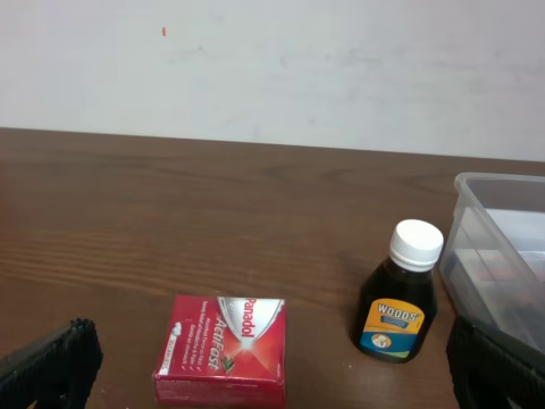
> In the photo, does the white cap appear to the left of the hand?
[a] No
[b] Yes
a
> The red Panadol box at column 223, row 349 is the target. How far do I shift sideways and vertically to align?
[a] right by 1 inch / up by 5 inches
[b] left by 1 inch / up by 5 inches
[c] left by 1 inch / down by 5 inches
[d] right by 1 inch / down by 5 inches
c
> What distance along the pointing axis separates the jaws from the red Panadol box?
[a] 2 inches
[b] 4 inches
b
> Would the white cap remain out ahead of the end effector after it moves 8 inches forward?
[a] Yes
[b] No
b
